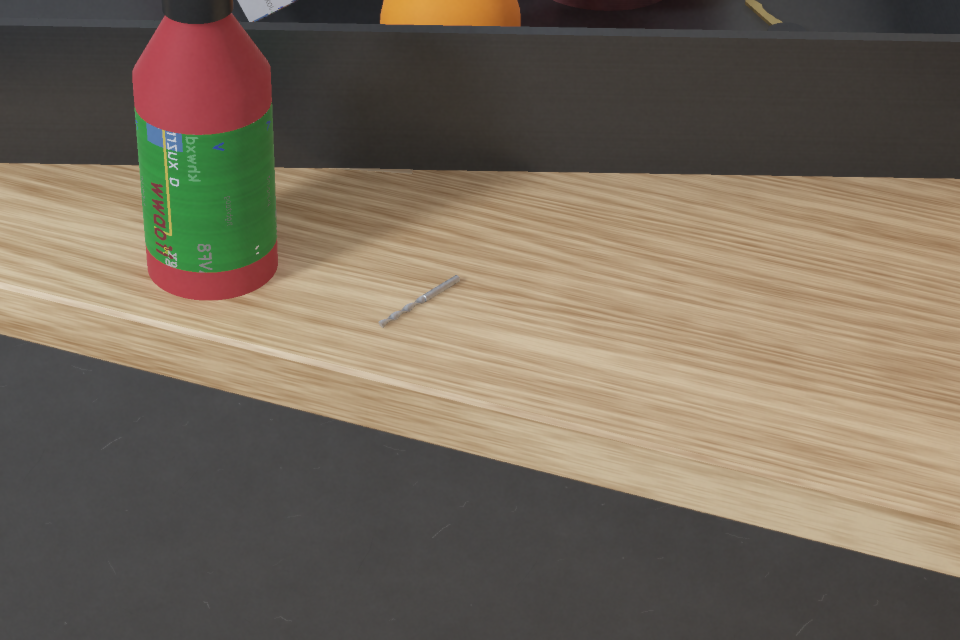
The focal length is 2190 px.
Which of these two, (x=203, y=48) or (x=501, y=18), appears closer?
(x=203, y=48)

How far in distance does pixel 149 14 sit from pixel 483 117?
0.24 meters

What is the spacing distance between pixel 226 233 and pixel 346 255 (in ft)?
0.23

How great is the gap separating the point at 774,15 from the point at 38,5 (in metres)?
0.41

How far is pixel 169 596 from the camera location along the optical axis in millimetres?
1775

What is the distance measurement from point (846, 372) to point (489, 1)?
0.912ft

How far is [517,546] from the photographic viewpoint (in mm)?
1835

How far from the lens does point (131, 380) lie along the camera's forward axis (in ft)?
6.61

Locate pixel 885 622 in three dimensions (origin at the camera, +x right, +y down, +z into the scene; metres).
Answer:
(0.328, 0.244, 1.767)

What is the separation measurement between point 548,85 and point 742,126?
0.317ft

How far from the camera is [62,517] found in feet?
6.08

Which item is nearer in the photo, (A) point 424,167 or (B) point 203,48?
(B) point 203,48

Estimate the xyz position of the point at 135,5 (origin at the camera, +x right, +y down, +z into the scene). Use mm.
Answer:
(-189, -173, 1202)

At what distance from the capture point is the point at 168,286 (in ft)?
3.20

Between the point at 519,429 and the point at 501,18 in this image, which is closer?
the point at 519,429

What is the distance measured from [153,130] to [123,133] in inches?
5.16

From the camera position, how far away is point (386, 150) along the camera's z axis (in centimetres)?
106.4

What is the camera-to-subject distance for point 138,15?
119.2 cm

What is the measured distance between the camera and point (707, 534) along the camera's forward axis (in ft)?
6.08

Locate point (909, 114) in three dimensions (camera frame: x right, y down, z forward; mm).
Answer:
(207, -99, 1053)

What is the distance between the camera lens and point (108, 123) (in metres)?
1.05
